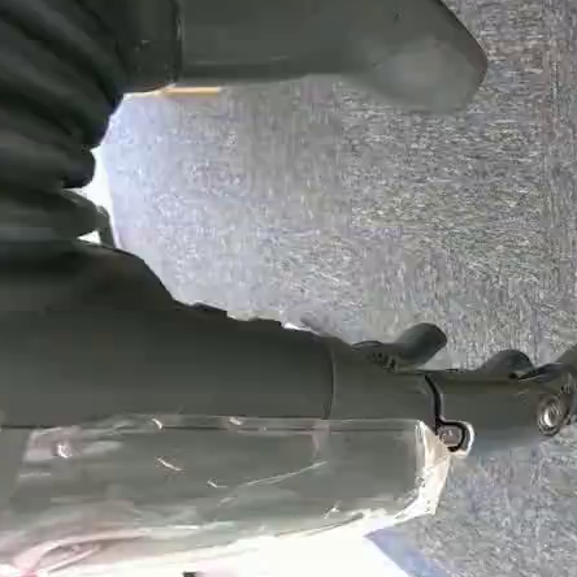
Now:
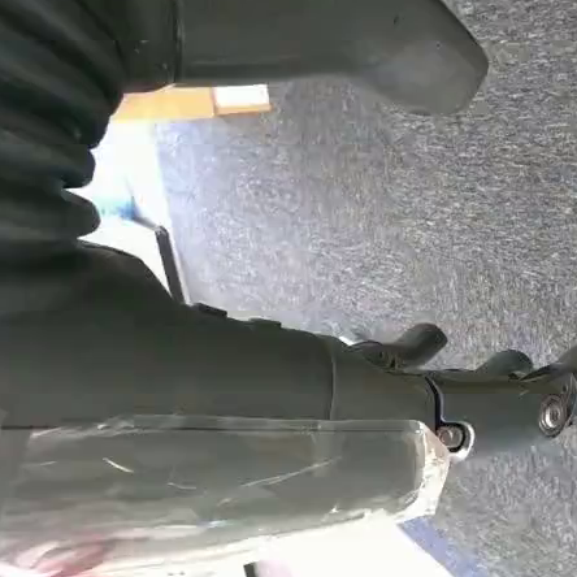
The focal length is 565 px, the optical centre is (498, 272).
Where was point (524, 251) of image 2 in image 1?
[470, 242]
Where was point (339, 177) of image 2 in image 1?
[290, 162]
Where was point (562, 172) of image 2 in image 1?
[508, 166]
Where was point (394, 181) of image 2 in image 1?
[345, 169]
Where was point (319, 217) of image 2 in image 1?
[268, 202]
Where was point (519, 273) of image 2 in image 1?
[465, 264]
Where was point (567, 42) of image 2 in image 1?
[516, 41]
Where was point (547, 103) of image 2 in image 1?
[496, 99]
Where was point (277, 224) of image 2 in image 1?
[225, 208]
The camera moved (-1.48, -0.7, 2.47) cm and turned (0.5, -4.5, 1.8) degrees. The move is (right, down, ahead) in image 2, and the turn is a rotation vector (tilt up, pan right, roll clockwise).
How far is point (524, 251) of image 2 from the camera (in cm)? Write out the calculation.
Match in image 1: (470, 242)
Lens distortion: small
With the camera's turn undone = (470, 242) rotated by (-0.5, 4.5, -1.8) degrees = (514, 247)
Shift in x = 514 - 524 = -10 px
Pixels from centre = 514 - 498 = 16 px
Depth = (focal length · move right - pixels from centre · move ahead) / shift = (565 · (-1.48) - 16 · 2.47) / (-10) = (-836.2 - 39.52) / (-10) = -875.72 / (-10) = 87.6 cm
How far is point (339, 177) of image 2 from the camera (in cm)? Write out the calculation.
Match in image 1: (290, 162)
Lens distortion: small
With the camera's turn undone = (290, 162) rotated by (-0.5, 4.5, -1.8) degrees = (336, 176)
Shift in x = 336 - 339 = -3 px, too small to triangulate
Estimated depth ≈ 122.2 cm
